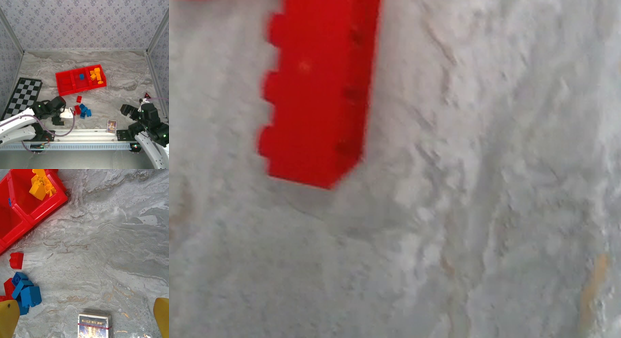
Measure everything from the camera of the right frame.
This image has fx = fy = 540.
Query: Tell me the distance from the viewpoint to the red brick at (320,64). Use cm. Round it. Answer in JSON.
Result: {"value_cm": 14}
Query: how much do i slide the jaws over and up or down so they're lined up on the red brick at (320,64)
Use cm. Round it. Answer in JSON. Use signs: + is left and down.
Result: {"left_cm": 1, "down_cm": -2}
